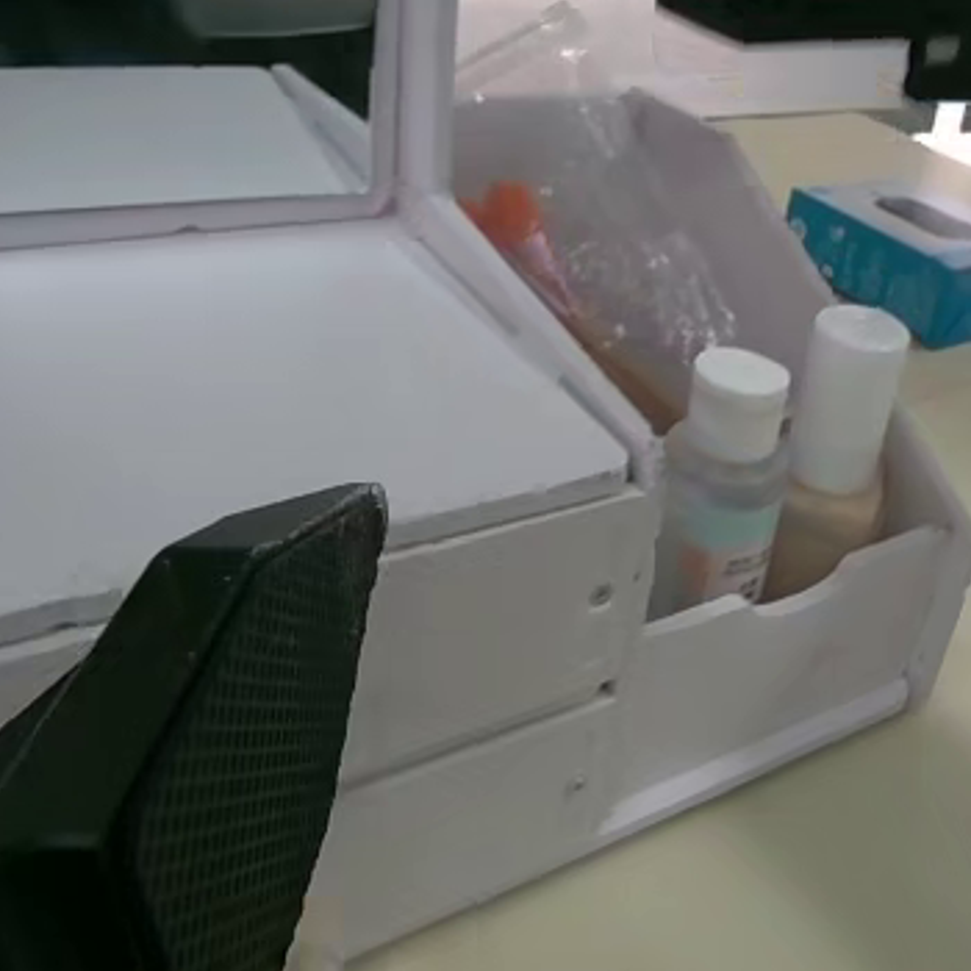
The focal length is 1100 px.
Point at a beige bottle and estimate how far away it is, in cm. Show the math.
Position in the image: (830, 517)
Endpoints: (819, 581), (864, 310)
Size in the image = sqrt((864 - 819)^2 + (581 - 310)^2) = 275 px
Physical size: about 7.3 cm
Depth = focal length * physical size / size in the image = 1100 * 7.3 / 275 = 29.2 cm
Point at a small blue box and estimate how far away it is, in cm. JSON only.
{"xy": [961, 276], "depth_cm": 53.2}
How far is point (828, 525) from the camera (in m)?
0.286
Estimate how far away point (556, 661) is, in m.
0.220
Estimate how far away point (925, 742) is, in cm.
31.5
